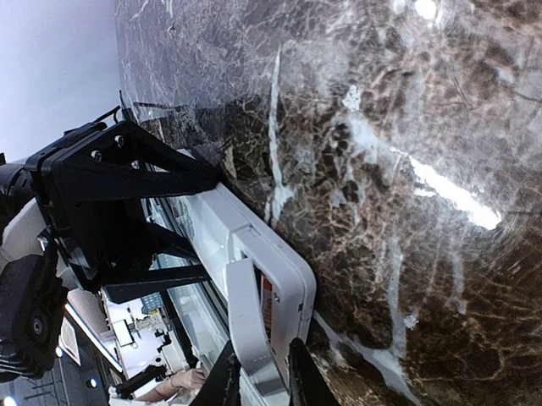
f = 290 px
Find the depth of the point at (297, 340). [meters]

about 0.089 meters

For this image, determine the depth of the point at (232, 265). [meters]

about 0.098 meters

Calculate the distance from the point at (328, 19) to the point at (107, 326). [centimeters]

about 430.6 centimeters

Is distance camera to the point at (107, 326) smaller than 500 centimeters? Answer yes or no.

yes

